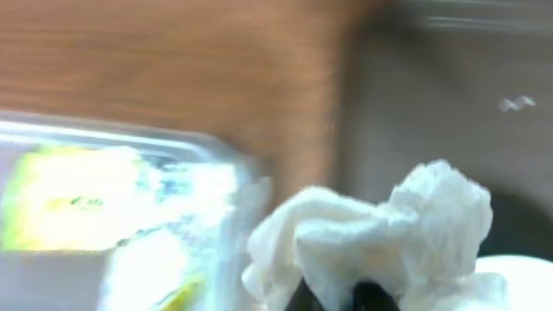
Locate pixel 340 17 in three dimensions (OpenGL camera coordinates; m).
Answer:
(0.038, 0.082, -0.262)

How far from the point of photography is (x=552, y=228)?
0.765 ft

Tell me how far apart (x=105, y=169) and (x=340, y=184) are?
0.454 feet

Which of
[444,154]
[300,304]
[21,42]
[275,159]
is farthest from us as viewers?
[21,42]

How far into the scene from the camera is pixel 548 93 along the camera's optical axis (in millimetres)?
234

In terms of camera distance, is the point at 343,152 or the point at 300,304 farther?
the point at 343,152

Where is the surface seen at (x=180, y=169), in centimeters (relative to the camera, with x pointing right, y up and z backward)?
(-5.6, -0.8, -28.0)

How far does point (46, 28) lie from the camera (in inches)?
11.99

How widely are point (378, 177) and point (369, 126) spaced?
3.0 centimetres

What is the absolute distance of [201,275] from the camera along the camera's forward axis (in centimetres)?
27.6

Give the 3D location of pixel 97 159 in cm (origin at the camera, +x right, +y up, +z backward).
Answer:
(-10.4, -0.2, -28.2)

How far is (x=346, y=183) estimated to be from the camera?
259mm

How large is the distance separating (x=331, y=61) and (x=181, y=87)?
9.3 centimetres

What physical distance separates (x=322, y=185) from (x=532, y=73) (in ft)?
0.449

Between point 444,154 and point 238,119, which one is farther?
point 238,119

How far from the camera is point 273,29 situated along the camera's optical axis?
271mm

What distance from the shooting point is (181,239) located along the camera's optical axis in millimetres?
277

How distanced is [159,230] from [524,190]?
0.213m

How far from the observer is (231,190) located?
0.274 meters

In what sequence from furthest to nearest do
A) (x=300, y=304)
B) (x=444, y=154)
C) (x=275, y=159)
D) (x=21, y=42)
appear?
(x=21, y=42) → (x=275, y=159) → (x=444, y=154) → (x=300, y=304)

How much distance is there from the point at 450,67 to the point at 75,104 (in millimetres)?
231

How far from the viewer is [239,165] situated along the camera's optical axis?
0.274 metres
